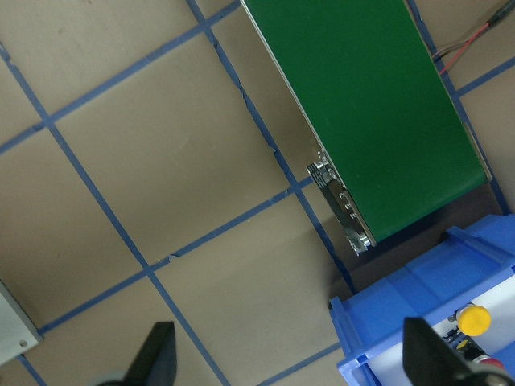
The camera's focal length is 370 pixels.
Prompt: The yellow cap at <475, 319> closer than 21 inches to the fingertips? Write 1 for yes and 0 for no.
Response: 1

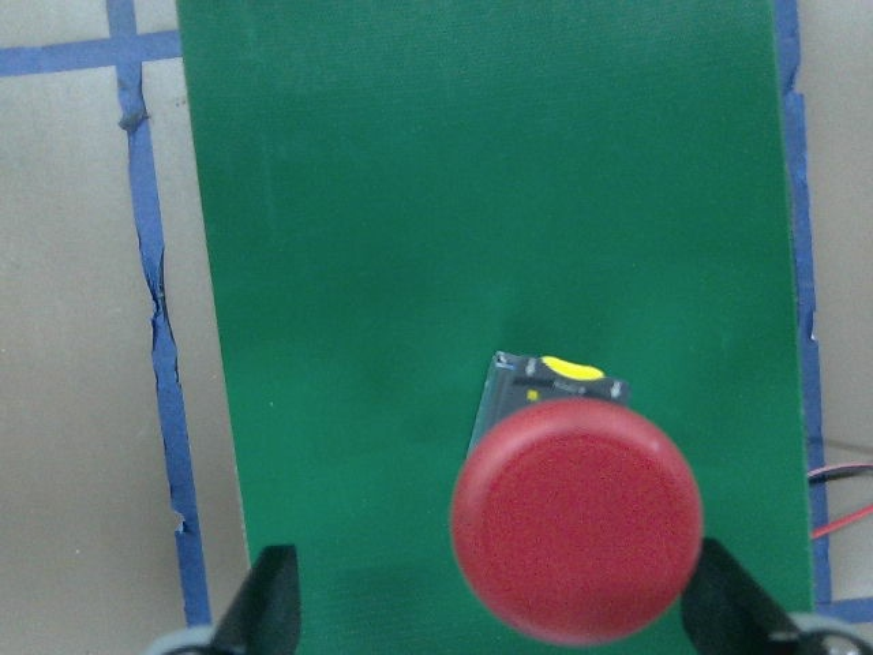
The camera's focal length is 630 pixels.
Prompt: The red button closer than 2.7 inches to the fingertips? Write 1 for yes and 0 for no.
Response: 1

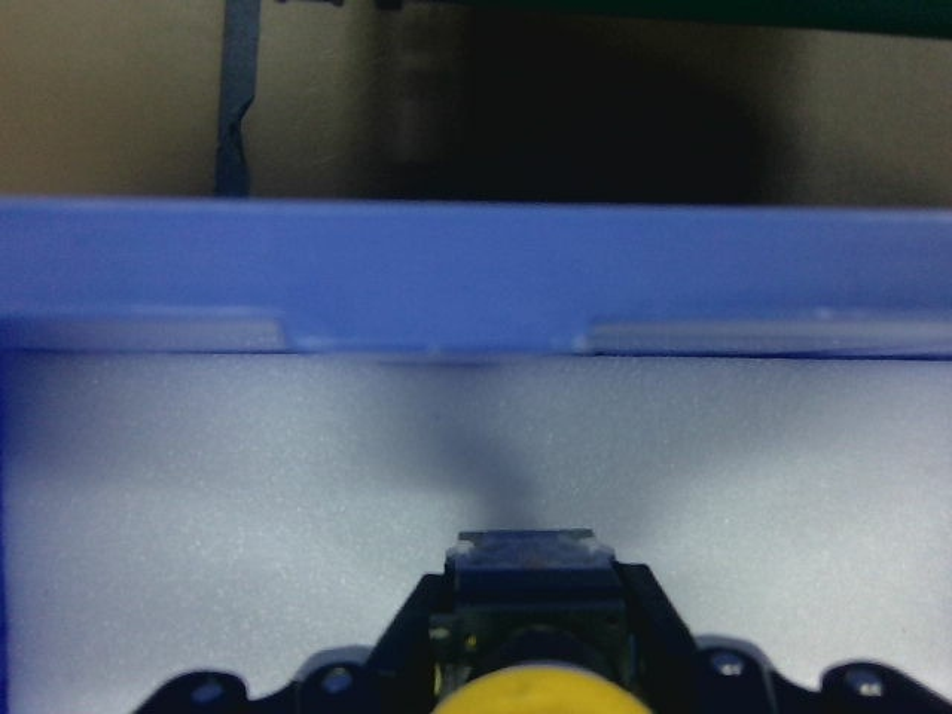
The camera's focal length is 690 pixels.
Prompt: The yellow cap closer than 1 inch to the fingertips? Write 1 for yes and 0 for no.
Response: 0

